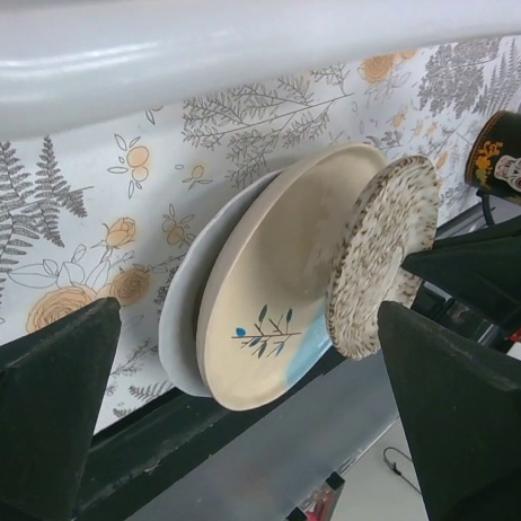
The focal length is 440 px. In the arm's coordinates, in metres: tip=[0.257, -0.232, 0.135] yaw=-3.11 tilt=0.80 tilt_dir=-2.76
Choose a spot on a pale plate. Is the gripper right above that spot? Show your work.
Pale plate: at (262, 323)
Where the gripper would land: (82, 188)
Offset right in the image ≈ 0.080 m
Offset up in the image ≈ -0.112 m
Image right, in the arm's axes = (cos(yaw), sin(yaw)) = (cos(-3.11), sin(-3.11)) = (-1.000, -0.032)
Image up, in the arm's axes = (-sin(yaw), cos(yaw)) = (0.032, -1.000)
Move = offset right · image right + offset up · image up = 0.080 · (-1.000, -0.032) + (-0.112) · (0.032, -1.000) = (-0.084, 0.109) m
Target = tip + move = (0.257, -0.232) + (-0.084, 0.109) = (0.173, -0.123) m
Distance to move = √((-0.084)² + 0.109²) = 0.138 m
Lined up (within 0.02 m)? 0.138 ≥ 0.02, so no
